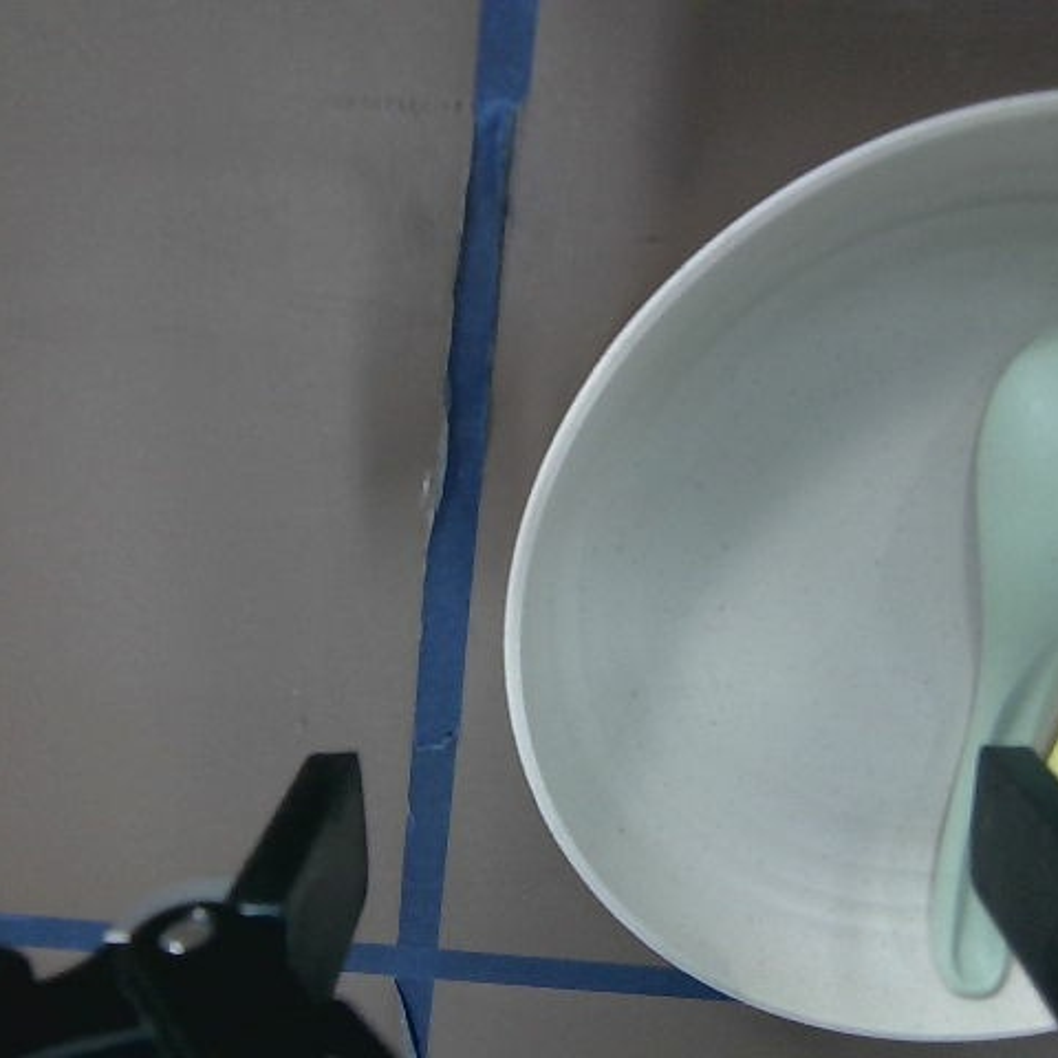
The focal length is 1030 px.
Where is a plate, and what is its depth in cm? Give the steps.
Location: (743, 594)
Endpoints: (726, 993), (968, 109)
Size in the image = sqrt((968 - 726)^2 + (993 - 109)^2) = 917 px
True size ≈ 18.2 cm
Distance from the camera = focal length * true size / size in the image = 1030 * 18.2 / 917 = 20.4 cm
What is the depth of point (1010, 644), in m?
0.212
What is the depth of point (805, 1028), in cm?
26.7
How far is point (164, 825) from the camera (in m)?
0.238
